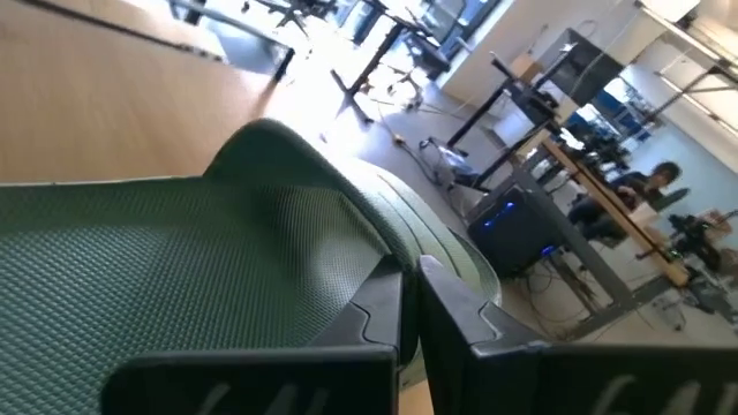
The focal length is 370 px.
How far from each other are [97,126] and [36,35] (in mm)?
126

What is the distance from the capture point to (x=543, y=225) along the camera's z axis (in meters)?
2.26

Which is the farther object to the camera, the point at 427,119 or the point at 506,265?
the point at 427,119

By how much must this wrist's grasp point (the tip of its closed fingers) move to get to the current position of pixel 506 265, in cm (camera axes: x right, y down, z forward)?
(85.1, 35.5, 231.8)

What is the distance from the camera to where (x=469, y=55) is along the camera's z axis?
4345mm

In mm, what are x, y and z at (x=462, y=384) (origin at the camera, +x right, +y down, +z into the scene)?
(14, 29, 60)

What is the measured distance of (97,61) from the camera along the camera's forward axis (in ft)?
1.30

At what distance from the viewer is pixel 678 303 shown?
11.832 ft

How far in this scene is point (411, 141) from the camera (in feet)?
10.60

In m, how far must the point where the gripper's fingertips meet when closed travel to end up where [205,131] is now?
0.40

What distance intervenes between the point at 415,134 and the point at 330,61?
40.68 inches

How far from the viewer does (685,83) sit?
364.8cm

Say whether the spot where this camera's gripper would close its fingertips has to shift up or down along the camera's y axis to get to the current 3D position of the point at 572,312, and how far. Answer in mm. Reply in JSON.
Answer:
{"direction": "down", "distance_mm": 697}

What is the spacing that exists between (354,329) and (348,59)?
388.4 cm

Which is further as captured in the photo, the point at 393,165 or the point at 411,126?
the point at 411,126

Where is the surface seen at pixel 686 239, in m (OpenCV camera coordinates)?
(1.988, 0.197, 2.353)

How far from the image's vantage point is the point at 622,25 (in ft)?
12.94

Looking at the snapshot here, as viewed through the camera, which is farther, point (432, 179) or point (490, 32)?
point (490, 32)

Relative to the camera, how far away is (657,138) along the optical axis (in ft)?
11.27

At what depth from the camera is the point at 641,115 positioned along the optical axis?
3470mm

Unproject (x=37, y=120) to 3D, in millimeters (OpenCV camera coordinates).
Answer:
(-282, -73, 309)

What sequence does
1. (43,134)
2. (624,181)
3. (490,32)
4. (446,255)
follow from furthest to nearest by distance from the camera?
(490,32) → (624,181) → (43,134) → (446,255)

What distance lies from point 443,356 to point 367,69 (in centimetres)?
343.5

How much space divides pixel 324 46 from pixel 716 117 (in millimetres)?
3692

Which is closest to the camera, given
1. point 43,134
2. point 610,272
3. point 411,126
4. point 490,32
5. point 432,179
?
point 43,134

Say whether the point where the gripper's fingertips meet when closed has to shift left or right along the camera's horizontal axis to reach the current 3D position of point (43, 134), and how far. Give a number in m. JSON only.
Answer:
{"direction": "left", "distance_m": 0.283}

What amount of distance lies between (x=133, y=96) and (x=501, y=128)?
3708mm
